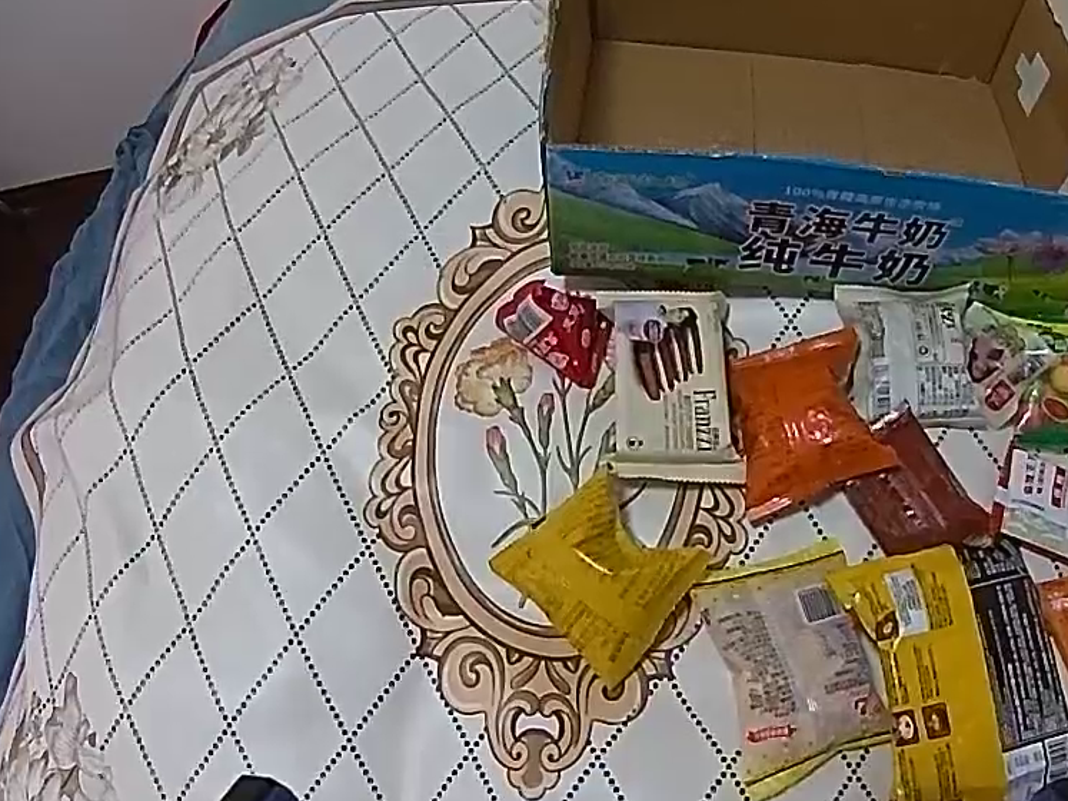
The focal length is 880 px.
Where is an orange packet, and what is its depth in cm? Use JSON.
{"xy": [824, 449], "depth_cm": 45.7}
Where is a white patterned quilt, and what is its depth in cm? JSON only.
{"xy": [283, 462], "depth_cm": 45.2}
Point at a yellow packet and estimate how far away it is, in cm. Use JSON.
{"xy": [951, 707], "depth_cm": 42.1}
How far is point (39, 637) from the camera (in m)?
0.431
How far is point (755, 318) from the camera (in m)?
0.489
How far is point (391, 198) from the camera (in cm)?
50.9
